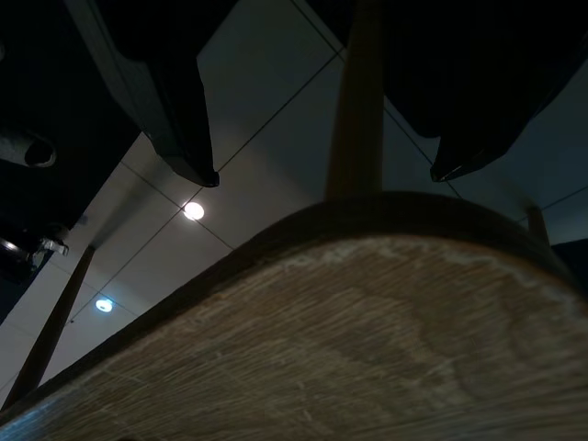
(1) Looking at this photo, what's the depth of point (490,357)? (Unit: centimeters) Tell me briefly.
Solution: 6 centimeters or so.
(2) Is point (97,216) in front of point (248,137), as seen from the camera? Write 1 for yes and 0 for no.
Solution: 0
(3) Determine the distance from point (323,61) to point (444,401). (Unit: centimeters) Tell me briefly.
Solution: Roughly 76 centimeters.
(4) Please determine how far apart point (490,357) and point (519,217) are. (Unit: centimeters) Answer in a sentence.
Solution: It comes to 99 centimeters.
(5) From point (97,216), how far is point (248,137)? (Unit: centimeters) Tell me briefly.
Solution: ~55 centimeters
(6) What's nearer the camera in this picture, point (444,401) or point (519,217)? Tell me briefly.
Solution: Point (444,401), by the look of it.
